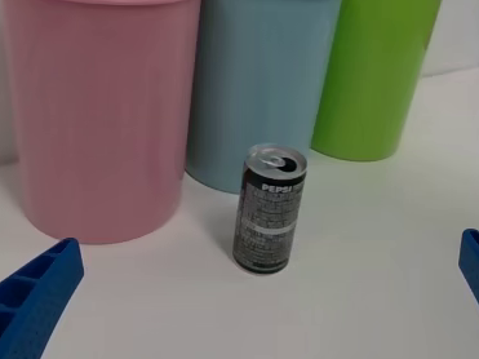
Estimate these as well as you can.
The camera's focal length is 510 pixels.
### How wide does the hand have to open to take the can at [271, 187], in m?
0.050 meters.

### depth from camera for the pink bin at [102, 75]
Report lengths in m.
0.378 meters.

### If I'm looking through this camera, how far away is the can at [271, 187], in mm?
400 millimeters.

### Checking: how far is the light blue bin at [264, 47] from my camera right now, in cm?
47.2 centimeters.

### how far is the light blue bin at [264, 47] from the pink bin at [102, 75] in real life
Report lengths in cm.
15.4 centimeters.

